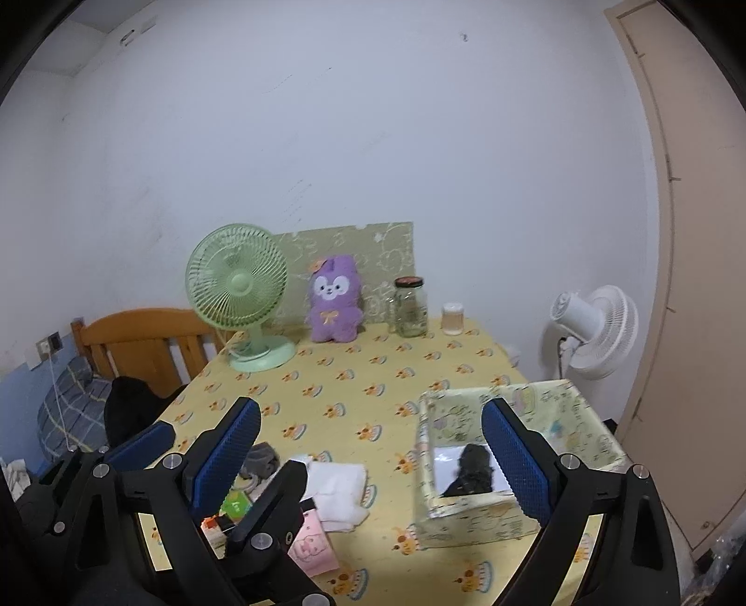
(1) If the purple plush seen at x=335, y=314 is going to bump into the white fan seen at x=599, y=322 by moving sideways, it has to move which way in the picture, left or right?
Solution: Right.
(2) If a caption for this image read 'the green fan seen at x=237, y=270 is on the right, the white fan seen at x=599, y=322 is on the left', would the caption contain an error?
Solution: Yes.
(3) Rotating the image by a full turn, which half holds the green fan seen at x=237, y=270, right or left?
Solution: Left.
